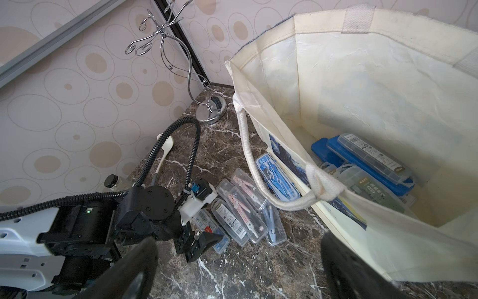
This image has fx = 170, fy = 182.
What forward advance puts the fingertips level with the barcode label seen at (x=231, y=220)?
Approx. 0.242 metres.
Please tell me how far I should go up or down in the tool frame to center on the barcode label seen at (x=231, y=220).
Down 0.256 metres.
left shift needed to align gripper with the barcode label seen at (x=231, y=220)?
Yes.
